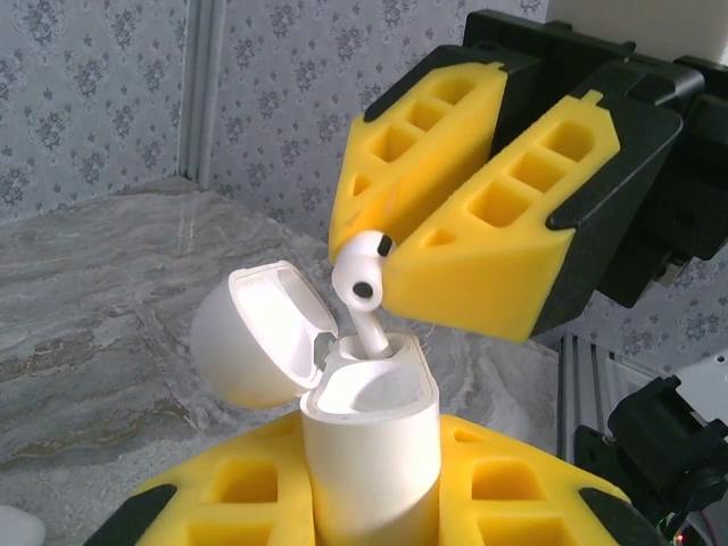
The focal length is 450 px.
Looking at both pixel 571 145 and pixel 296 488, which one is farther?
pixel 571 145

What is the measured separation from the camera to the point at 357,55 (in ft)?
2.20

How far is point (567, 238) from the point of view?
0.09m

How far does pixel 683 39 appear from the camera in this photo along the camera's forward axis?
0.12 m

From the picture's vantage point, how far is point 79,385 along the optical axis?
15.52 inches

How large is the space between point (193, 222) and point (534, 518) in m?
0.70

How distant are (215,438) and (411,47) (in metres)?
0.57

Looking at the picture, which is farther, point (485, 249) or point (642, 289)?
point (642, 289)

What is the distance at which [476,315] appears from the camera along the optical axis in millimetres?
102

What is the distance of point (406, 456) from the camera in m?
0.06

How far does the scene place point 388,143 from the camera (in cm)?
11.9

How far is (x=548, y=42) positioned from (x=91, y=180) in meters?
0.72

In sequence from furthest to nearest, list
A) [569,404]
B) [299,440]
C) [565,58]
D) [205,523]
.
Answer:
[569,404] > [565,58] > [299,440] > [205,523]

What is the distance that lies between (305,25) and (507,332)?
711mm

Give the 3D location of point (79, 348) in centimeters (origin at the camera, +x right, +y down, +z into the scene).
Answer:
(-28.1, 7.3, 42.8)

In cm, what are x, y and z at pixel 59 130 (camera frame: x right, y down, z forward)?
(-41.6, -19.3, 59.2)

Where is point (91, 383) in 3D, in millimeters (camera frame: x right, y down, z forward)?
(-251, 99, 399)

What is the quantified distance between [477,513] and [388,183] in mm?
72

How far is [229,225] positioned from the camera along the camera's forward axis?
69.9 centimetres

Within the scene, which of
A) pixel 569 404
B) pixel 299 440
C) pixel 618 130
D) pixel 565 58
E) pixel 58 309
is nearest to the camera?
pixel 299 440

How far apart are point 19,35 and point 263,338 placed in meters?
0.65

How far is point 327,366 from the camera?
79 millimetres
